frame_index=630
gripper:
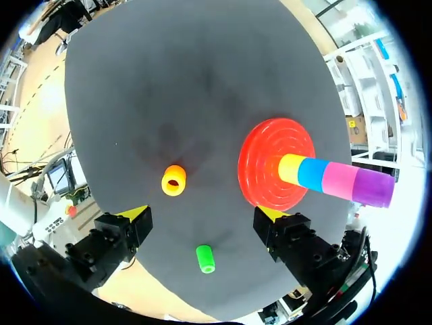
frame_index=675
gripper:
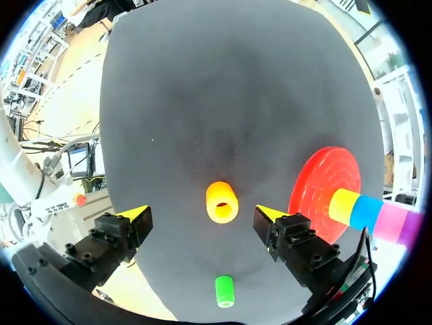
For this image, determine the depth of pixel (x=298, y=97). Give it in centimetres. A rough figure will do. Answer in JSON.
{"result_cm": 16}

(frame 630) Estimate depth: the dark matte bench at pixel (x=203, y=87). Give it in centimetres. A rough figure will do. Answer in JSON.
{"result_cm": 20}

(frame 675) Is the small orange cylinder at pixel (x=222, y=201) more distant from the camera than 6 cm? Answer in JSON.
{"result": true}

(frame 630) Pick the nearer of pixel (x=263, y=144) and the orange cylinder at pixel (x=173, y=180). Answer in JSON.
{"result": "orange cylinder at pixel (x=173, y=180)"}

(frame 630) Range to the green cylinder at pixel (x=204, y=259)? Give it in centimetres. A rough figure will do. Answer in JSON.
{"result_cm": 19}

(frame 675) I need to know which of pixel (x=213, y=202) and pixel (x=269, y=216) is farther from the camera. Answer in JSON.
{"result": "pixel (x=213, y=202)"}

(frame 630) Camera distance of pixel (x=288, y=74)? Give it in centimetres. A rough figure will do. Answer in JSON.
{"result_cm": 22}

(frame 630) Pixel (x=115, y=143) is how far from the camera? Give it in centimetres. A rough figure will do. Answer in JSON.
{"result_cm": 19}

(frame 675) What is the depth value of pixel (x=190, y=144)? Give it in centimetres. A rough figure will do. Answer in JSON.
{"result_cm": 17}

